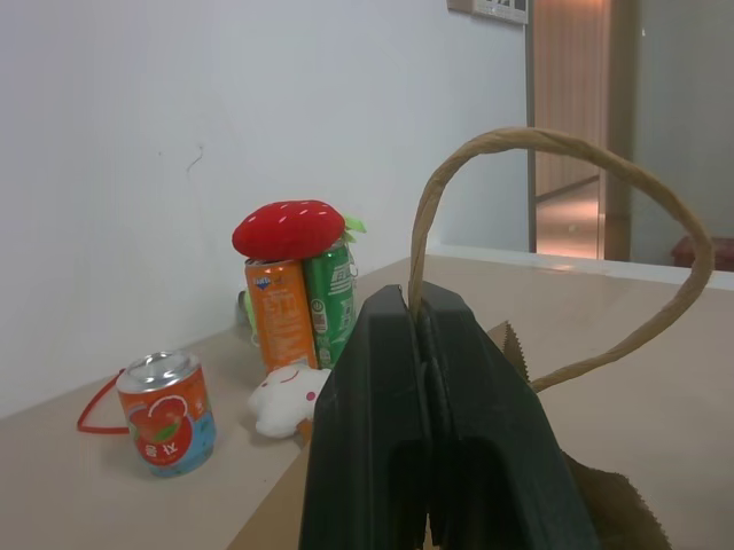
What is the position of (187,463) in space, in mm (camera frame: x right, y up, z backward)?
(-142, -149, -355)

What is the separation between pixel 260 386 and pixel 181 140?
35.9 centimetres

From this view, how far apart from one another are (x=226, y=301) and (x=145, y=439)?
311mm

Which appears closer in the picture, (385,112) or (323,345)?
(323,345)

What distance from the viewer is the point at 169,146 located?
57.2 cm

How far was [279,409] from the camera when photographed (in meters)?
0.380

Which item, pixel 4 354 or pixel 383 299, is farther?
pixel 4 354

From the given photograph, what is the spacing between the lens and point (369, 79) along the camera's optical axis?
2.629 ft

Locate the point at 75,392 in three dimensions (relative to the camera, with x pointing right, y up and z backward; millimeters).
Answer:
(-335, -134, -512)

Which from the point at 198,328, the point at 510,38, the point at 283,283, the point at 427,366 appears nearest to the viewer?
the point at 427,366

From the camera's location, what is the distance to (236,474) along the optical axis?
351 millimetres

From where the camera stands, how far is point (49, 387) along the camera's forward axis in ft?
1.620

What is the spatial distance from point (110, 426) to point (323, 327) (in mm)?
227

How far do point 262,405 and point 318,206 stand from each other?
0.192m

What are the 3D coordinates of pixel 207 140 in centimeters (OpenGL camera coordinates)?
(-21.5, 18.5, -60.6)

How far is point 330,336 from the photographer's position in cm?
47.1

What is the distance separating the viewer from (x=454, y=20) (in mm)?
912

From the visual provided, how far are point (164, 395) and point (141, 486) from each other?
76 millimetres

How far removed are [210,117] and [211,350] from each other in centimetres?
31.3

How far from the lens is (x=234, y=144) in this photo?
24.99 inches

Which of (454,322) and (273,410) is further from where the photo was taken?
(273,410)

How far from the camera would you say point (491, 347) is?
70 millimetres

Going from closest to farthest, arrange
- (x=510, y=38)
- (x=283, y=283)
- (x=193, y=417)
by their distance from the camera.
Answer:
1. (x=193, y=417)
2. (x=283, y=283)
3. (x=510, y=38)
